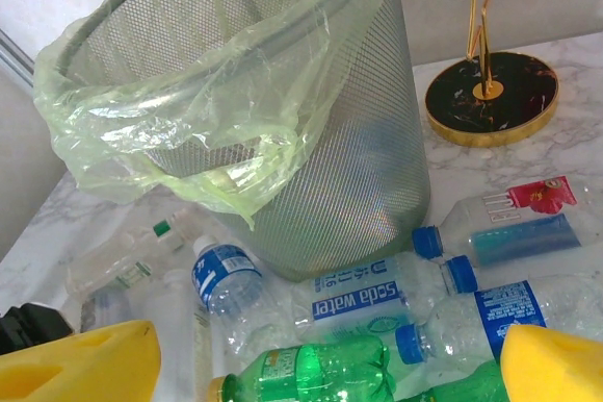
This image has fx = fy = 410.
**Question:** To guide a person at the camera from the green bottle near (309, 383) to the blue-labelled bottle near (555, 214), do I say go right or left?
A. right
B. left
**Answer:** A

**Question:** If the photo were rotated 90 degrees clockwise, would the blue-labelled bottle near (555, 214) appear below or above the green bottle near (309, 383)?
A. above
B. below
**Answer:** B

